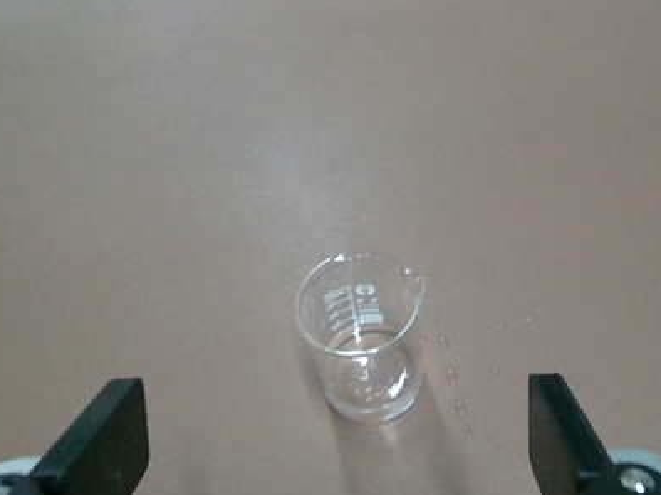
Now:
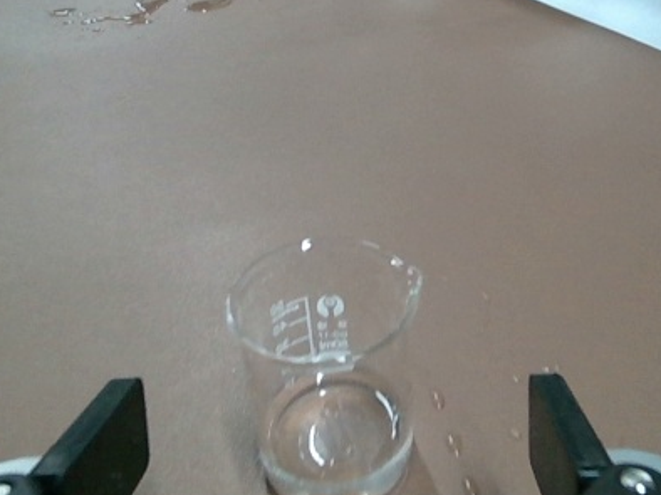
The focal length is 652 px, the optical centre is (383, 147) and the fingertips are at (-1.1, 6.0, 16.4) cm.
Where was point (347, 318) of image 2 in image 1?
[377, 296]
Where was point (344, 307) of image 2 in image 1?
[375, 290]
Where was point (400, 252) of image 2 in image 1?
[412, 257]
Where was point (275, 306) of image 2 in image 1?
[327, 294]
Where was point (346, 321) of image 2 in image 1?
[377, 298]
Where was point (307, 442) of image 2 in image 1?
[352, 373]
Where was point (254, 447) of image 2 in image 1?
[317, 376]
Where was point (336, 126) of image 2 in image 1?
[373, 86]
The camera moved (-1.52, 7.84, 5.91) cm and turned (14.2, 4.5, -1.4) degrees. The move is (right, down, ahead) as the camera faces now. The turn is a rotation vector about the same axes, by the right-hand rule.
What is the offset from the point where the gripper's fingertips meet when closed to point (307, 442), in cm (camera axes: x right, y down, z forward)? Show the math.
Match in image 1: (352, 373)
Lens distortion: small
Corrected for the turn = (352, 373) rotated by (-14.2, -4.5, 1.4) degrees = (284, 577)
Parallax in y = 577 − 442 = 135 px
Pixels from centre = 577 − 147 = 430 px
Depth = (focal length × move down − pixels from centre × move ahead) ÷ parallax = (652 × 7.84 − 430 × 5.91) ÷ 135 = (5111.68 − 2541.3) ÷ 135 = 2570.38 ÷ 135 = 19.0 cm
Right of the camera = (x − centre x) × depth ÷ focal length = (307 − 383) × 19.0 ÷ 652 = -2.2 cm
Down from the camera = (y − centre y) × depth ÷ focal length = (442 − 147) × 19.0 ÷ 652 = 8.6 cm
Offset = (right, down, depth) − fingertips = (-2.2, 8.6, 19.0) − (-1.1, 6.0, 16.4) = (-1.1, 2.6, 2.6) cm
Would closing now pinch that exact spot? no
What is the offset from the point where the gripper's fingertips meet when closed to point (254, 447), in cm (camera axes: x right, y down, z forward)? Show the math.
Match in image 1: (317, 376)
Lens distortion: small
Corrected for the turn = (317, 376) rotated by (-14.2, -4.5, 1.4) degrees = (244, 581)
Parallax in y = 581 − 447 = 134 px
Pixels from centre = 581 − 147 = 434 px
Depth = (focal length × move down − pixels from centre × move ahead) ÷ parallax = (652 × 7.84 − 434 × 5.91) ÷ 134 = (5111.68 − 2564.94) ÷ 134 = 2546.74 ÷ 134 = 19.0 cm
Right of the camera = (x − centre x) × depth ÷ focal length = (254 − 383) × 19.0 ÷ 652 = -3.8 cm
Down from the camera = (y − centre y) × depth ÷ focal length = (447 − 147) × 19.0 ÷ 652 = 8.7 cm
Offset = (right, down, depth) − fingertips = (-3.8, 8.7, 19.0) − (-1.1, 6.0, 16.4) = (-2.7, 2.7, 2.6) cm
Would closing now pinch that exact spot? no
